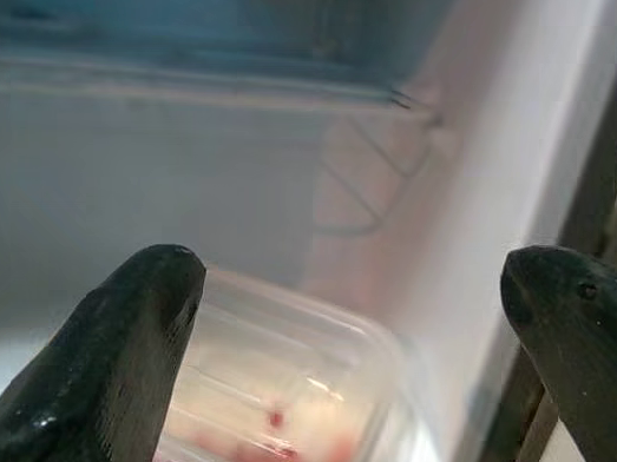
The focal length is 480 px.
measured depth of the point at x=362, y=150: 35.3 centimetres
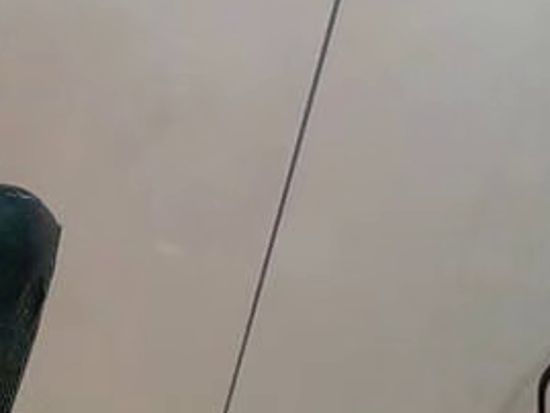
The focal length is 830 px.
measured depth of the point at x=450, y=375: 74.1 centimetres
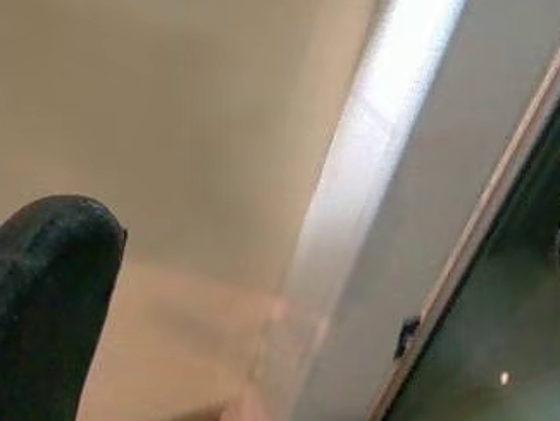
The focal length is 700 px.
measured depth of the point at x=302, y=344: 75.1 centimetres
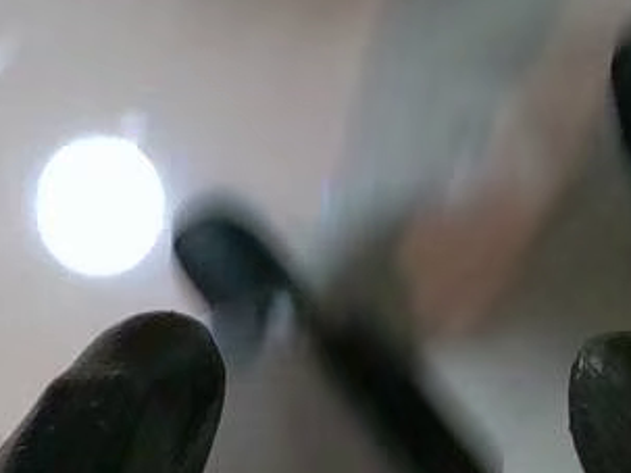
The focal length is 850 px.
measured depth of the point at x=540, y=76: 58.1 centimetres
